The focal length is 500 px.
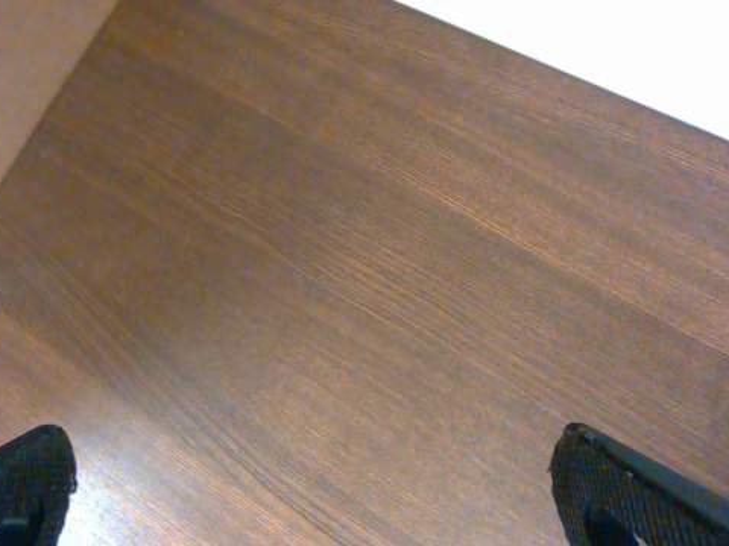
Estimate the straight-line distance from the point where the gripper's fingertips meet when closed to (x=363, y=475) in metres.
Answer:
0.310

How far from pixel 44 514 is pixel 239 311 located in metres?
0.334

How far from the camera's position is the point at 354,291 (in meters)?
0.406

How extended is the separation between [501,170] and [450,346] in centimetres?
15.0

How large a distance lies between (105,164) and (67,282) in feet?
0.383

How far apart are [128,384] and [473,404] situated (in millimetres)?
286

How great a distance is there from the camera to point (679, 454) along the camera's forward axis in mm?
367

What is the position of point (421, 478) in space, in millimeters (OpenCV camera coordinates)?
(42, 155, 376)

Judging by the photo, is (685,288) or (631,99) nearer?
(685,288)

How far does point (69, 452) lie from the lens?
3.52 inches

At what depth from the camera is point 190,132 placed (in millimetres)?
444

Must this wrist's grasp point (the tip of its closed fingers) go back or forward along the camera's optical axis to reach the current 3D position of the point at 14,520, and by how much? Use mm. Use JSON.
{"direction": "back", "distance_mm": 21}

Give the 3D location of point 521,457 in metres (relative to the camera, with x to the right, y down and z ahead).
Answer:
(0.115, 0.136, 0.374)

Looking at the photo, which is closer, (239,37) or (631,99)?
(631,99)

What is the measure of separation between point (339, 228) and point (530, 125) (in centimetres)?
17.9

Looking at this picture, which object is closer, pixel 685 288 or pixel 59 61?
pixel 685 288

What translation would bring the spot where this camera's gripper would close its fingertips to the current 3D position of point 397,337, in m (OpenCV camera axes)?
(0.035, 0.017, 0.302)

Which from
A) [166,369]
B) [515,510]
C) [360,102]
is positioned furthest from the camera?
[360,102]

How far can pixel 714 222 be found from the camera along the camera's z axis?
395mm

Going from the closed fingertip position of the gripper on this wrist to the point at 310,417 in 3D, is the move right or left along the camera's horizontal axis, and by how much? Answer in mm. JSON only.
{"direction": "left", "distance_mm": 34}

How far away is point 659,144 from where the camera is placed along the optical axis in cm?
40.9

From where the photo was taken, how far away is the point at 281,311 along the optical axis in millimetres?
408

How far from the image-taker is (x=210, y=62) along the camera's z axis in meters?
0.456

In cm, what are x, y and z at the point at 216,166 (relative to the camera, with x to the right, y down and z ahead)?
(-13.4, -9.7, 43.6)

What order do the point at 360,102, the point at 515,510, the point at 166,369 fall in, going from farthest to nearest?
1. the point at 360,102
2. the point at 166,369
3. the point at 515,510

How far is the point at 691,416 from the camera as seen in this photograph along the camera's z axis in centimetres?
37.1

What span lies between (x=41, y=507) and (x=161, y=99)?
1.471ft
